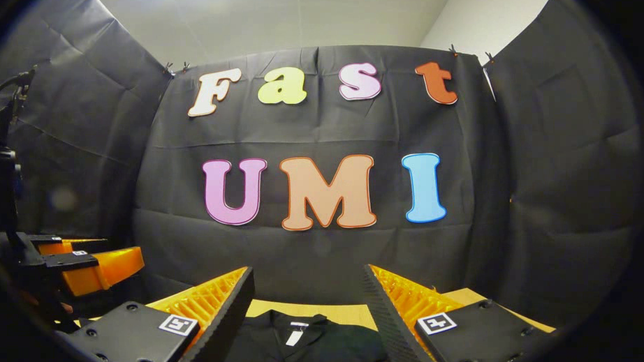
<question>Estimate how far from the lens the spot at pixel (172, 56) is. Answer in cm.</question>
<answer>roughly 180.6 centimetres</answer>
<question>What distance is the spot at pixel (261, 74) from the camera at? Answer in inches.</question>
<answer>roughly 40.3 inches</answer>
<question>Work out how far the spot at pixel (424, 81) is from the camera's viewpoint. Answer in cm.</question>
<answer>roughly 94.6 centimetres</answer>
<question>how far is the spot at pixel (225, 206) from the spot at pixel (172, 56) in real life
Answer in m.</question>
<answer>roughly 2.333 metres</answer>
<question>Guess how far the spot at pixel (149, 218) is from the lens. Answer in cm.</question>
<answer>roughly 86.8 centimetres</answer>
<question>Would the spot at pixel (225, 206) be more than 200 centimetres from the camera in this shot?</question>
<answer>no</answer>
